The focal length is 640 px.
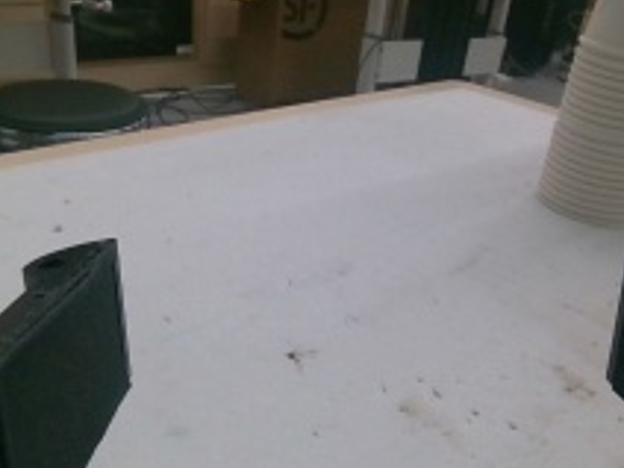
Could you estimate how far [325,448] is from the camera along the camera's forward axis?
0.705 ft

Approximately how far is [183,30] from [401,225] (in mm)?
2698

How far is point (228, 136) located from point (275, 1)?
7.223 feet

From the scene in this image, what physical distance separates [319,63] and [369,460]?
2.620 m

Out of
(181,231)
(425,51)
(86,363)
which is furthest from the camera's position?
(425,51)

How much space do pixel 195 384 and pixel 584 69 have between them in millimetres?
310

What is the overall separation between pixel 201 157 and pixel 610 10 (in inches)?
10.77

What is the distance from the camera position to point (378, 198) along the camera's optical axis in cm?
41.8

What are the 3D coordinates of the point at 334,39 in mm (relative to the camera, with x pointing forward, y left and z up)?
(2691, -91, 800)

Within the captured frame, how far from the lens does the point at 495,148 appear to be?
1.782ft

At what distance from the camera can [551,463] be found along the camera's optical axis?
0.720 ft

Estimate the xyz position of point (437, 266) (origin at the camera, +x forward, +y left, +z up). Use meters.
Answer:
(0.343, -0.067, -0.018)

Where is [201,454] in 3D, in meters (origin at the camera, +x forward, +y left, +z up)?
(0.207, 0.036, -0.073)

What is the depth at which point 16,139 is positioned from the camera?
112.1 cm

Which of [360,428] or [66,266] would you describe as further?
[360,428]

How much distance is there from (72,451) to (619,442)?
216mm

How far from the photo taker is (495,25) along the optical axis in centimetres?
276.4

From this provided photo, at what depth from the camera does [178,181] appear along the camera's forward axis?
41.0 cm

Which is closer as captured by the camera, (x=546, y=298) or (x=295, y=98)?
(x=546, y=298)

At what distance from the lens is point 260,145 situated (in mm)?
483

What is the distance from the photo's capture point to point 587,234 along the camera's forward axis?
0.403 metres

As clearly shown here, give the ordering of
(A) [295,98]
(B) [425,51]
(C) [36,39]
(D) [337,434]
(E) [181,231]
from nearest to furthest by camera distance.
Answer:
(D) [337,434] → (E) [181,231] → (B) [425,51] → (C) [36,39] → (A) [295,98]

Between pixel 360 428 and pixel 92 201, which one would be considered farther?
pixel 92 201
